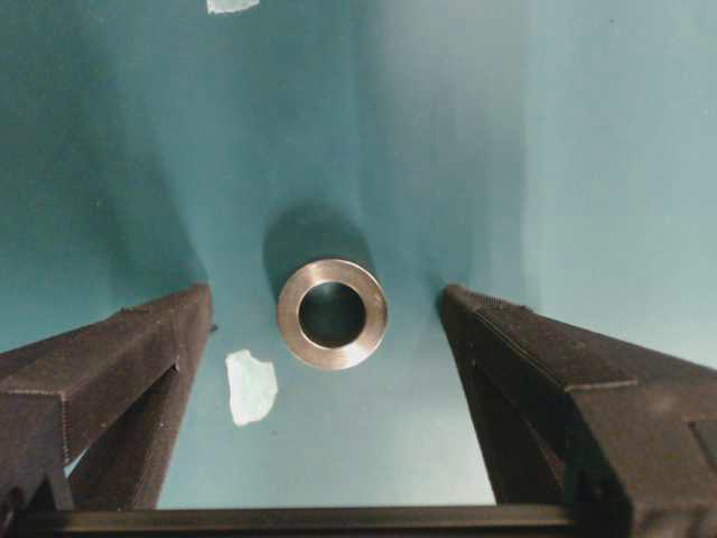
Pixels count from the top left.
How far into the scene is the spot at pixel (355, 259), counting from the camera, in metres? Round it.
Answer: That's 0.16 metres.
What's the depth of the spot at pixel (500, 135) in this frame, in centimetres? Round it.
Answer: Estimated at 15 centimetres.
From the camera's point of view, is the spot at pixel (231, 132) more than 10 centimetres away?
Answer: Yes
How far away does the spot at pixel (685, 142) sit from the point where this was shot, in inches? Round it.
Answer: It's about 6 inches away.
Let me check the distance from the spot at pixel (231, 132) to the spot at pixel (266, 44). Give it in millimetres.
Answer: I get 19 millimetres.
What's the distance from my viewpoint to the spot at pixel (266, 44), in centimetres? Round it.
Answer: Estimated at 14 centimetres.
